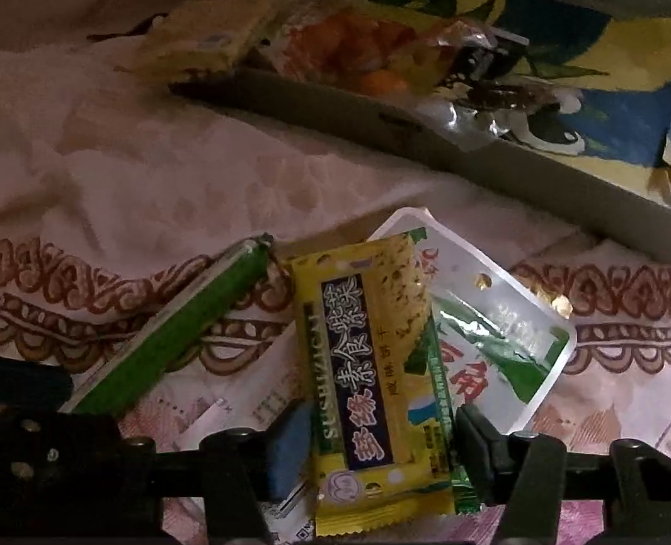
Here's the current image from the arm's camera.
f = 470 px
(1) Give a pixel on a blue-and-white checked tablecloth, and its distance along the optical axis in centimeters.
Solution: No blue-and-white checked tablecloth in view, so I can't say.
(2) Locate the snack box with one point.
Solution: [504, 170]
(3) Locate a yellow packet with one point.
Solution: [366, 372]
